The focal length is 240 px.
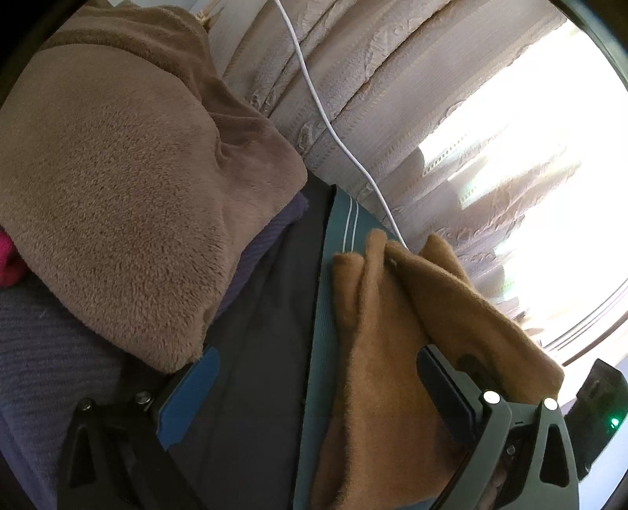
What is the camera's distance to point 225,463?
0.09 meters

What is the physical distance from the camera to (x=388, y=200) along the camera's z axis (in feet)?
1.30

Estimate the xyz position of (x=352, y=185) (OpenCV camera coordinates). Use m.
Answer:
(0.061, -0.151, 0.401)

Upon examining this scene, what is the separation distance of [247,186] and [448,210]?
1.238ft

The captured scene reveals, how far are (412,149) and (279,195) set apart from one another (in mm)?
265

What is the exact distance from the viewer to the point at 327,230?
11.93 inches

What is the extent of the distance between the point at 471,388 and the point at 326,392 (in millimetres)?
117

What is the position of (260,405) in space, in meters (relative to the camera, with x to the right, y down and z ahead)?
(-0.036, 0.084, 0.131)

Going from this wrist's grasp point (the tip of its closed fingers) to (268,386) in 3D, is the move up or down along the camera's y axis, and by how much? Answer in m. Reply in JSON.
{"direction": "down", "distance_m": 0.041}

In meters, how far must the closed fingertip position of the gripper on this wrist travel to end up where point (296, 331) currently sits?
0.06

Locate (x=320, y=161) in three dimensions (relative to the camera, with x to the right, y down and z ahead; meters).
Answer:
(0.005, -0.186, 0.379)

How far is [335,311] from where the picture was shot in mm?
220

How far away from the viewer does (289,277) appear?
0.22m

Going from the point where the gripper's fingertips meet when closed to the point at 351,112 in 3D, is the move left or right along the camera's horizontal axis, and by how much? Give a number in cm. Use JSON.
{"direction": "right", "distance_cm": 5.2}

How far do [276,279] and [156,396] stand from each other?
14.8cm

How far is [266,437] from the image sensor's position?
0.12 metres

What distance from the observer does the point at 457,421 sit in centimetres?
6.5

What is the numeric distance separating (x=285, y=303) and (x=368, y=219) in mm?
254

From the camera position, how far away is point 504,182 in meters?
0.30

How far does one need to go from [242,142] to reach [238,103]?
2.40 inches

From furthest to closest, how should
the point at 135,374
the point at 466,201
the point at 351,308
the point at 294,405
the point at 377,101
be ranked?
the point at 466,201 > the point at 377,101 > the point at 351,308 > the point at 294,405 > the point at 135,374

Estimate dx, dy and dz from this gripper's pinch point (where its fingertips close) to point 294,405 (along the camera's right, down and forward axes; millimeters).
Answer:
(-15, 56, 14)

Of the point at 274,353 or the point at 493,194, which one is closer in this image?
the point at 274,353

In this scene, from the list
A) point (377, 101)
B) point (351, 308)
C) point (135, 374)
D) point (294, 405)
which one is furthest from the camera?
point (377, 101)

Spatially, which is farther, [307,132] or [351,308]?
[307,132]

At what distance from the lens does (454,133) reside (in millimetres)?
277

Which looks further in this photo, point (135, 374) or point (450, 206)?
point (450, 206)
